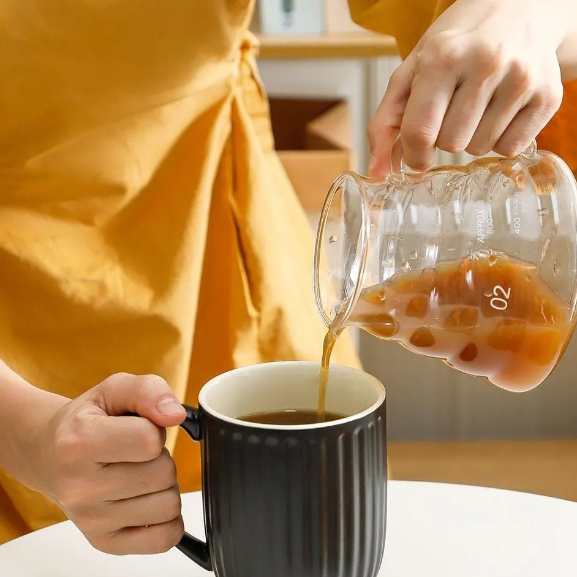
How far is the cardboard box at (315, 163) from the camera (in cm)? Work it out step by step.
Opposite edges: (307, 98), (314, 215)
Real size ~ 10.0 cm
Size in pixels = sqrt((314 - 307)**2 + (215 - 98)**2) = 117 px
Focal length ~ 2010 px
Depth = focal length * real size / size in pixels = 2010 * 10.0 / 117 = 171.8 cm
